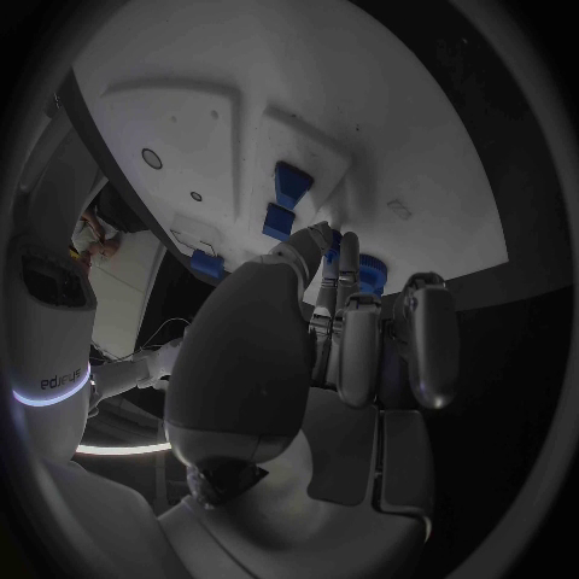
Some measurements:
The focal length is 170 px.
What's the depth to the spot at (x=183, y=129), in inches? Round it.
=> It's 3 inches away.
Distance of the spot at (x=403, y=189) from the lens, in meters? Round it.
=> Somewhere near 0.08 meters.
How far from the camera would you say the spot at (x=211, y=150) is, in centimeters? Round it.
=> Estimated at 8 centimeters.
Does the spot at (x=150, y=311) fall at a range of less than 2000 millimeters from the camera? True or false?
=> True
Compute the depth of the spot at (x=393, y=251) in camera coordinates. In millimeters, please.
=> Somewhere near 139 millimeters.
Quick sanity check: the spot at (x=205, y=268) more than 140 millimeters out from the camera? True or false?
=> True
